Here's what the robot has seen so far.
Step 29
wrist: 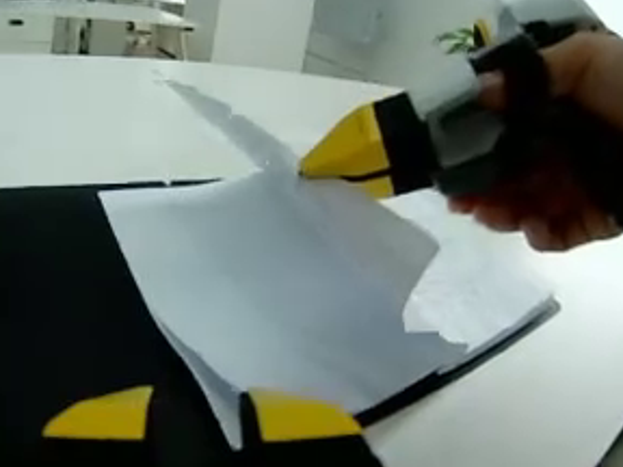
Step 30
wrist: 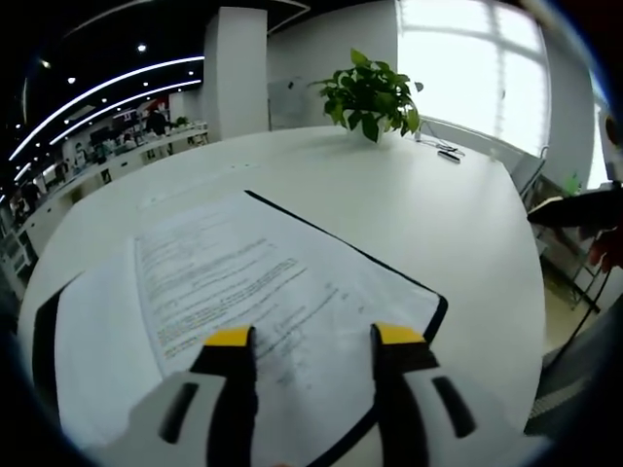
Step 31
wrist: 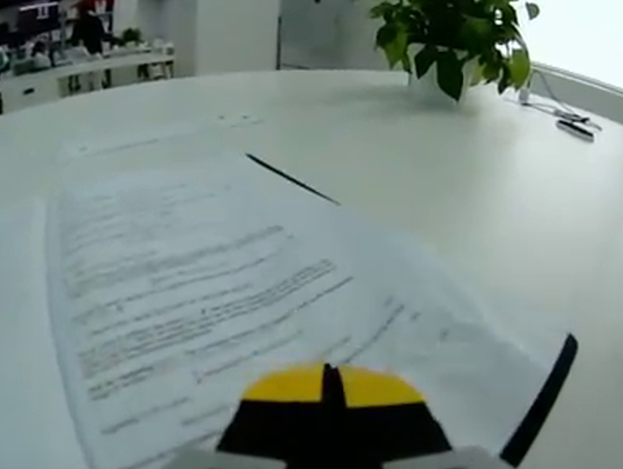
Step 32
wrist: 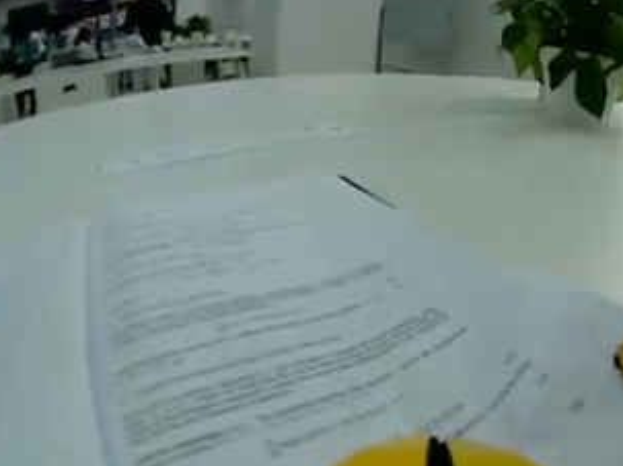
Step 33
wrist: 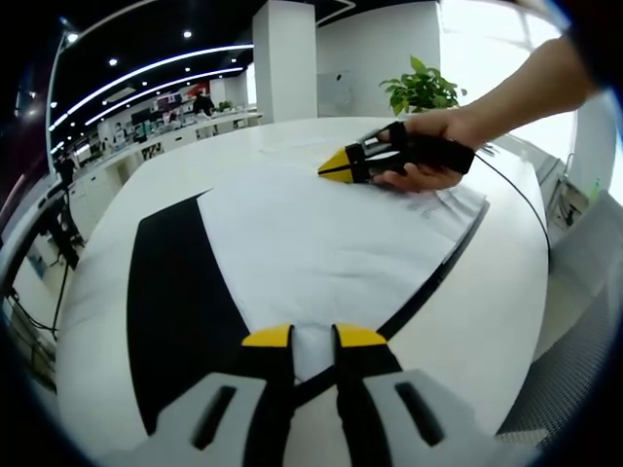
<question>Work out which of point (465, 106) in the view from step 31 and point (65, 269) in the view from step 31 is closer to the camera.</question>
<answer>Point (65, 269) in the view from step 31.</answer>
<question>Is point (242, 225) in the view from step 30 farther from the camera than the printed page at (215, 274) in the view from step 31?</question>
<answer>Yes.</answer>
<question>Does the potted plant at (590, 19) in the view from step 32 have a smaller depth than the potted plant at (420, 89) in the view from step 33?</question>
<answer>Yes.</answer>
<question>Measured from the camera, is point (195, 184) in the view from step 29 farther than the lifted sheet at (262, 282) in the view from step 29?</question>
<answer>Yes.</answer>
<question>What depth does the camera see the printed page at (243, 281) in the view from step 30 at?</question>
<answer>About 6.1 inches.</answer>
